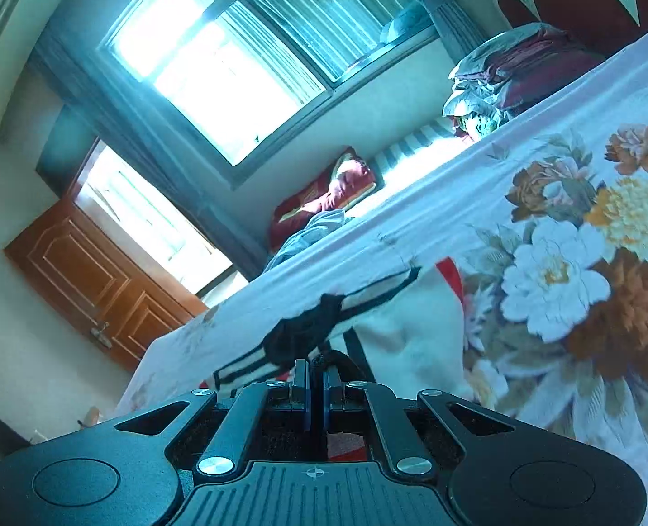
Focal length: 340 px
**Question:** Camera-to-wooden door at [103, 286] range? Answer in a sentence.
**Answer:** From the lens, the wooden door at [103, 286] is about 2.15 metres away.

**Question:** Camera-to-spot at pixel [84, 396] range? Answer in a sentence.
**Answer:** The spot at pixel [84, 396] lies at roughly 1.74 metres from the camera.

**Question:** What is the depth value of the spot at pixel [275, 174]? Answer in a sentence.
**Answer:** Seen from the camera, the spot at pixel [275, 174] lies at a depth of 2.02 metres.

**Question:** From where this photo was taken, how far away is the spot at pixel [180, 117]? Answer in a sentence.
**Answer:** In this image, the depth of the spot at pixel [180, 117] is roughly 1.88 metres.

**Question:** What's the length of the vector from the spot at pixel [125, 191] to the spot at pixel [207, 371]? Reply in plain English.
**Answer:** Straight-line distance, the spot at pixel [125, 191] to the spot at pixel [207, 371]: 4.11 metres.

